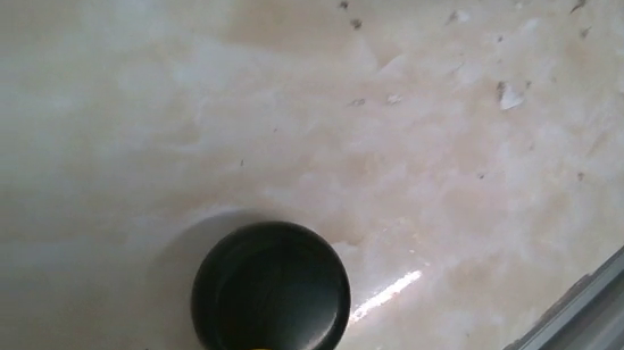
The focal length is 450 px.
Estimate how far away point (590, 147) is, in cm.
23.3
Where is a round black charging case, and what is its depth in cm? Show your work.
Position in the image: (271, 297)
Edges: (198, 271), (346, 322)
Apparent span = sqrt((346 - 198)**2 + (322 - 271)**2) = 157 px
Actual span ~ 4.8 cm
Depth = focal length * actual span / apparent span = 450 * 4.8 / 157 = 13.8 cm
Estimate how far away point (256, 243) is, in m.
0.13
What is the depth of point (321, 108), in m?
0.16
